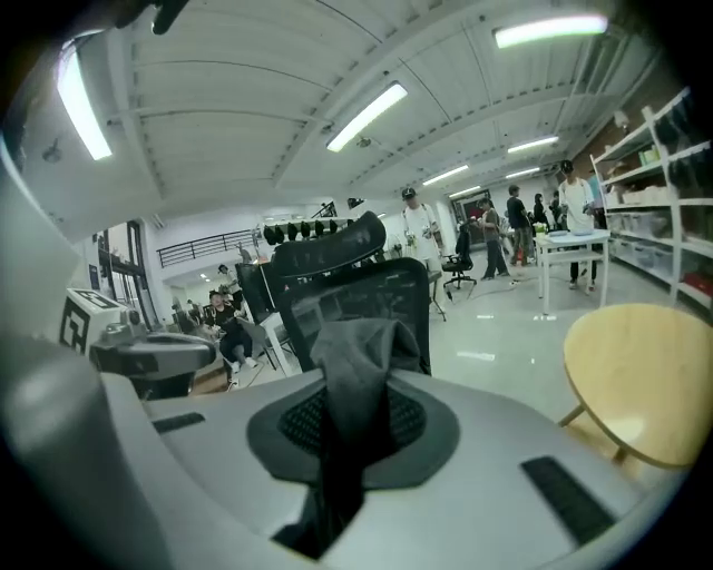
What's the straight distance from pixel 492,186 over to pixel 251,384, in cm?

699.6 centimetres

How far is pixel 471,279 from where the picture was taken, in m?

2.757 metres

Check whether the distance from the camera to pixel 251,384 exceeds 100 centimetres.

Yes

